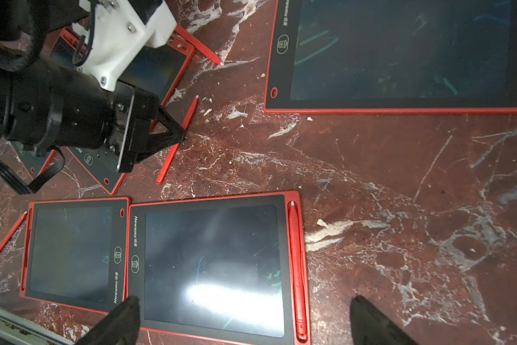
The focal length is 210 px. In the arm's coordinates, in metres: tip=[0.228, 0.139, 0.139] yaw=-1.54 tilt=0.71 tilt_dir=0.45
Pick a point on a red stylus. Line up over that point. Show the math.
Red stylus: pixel (293, 209)
Going straight down, the gripper lands at: (284, 262)
Offset right in the picture ≈ 0.010 m
Offset up in the picture ≈ 0.050 m
Picture right, in the arm's axes = (cos(yaw), sin(yaw)) = (cos(-1.54), sin(-1.54)) = (0.031, -1.000)
Picture up, in the arm's axes = (-sin(yaw), cos(yaw)) = (1.000, 0.031)
Move = offset right × picture right + offset up × picture up = 0.010 × (0.031, -1.000) + 0.050 × (1.000, 0.031) = (0.050, -0.008) m
Target = tip + move = (0.228, 0.139) + (0.050, -0.008) = (0.278, 0.131) m
Length of the move = √(0.050² + (-0.008)²) = 0.051 m
Lined up before the move (within 0.02 m)? 0.051 ≥ 0.02, so no
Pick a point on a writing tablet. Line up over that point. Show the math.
Writing tablet: pixel (75, 244)
Going straight down, the gripper lands at: (284, 262)
Offset right in the picture ≈ -0.308 m
Offset up in the picture ≈ 0.004 m
Picture right, in the arm's axes = (cos(yaw), sin(yaw)) = (cos(-1.54), sin(-1.54)) = (0.031, -1.000)
Picture up, in the arm's axes = (-sin(yaw), cos(yaw)) = (1.000, 0.031)
Move = offset right × picture right + offset up × picture up = -0.308 × (0.031, -1.000) + 0.004 × (1.000, 0.031) = (-0.006, 0.308) m
Target = tip + move = (0.228, 0.139) + (-0.006, 0.308) = (0.222, 0.447) m
Length of the move = √((-0.006)² + 0.308²) = 0.308 m
Lined up before the move (within 0.02 m)? 0.308 ≥ 0.02, so no
